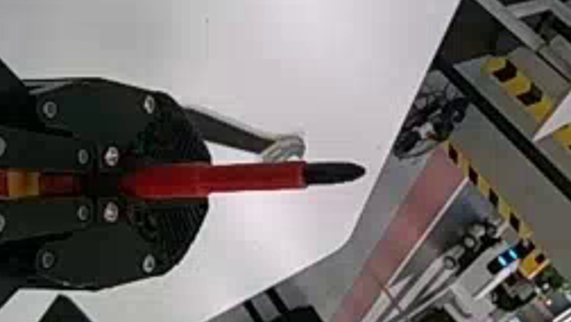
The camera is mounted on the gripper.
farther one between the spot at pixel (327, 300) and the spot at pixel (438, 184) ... the spot at pixel (327, 300)
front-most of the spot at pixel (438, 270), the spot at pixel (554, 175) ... the spot at pixel (554, 175)
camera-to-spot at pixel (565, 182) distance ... 5 feet
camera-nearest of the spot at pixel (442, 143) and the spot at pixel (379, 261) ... the spot at pixel (442, 143)
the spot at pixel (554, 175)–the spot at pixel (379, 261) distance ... 11 feet
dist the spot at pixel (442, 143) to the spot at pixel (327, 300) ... 8 feet
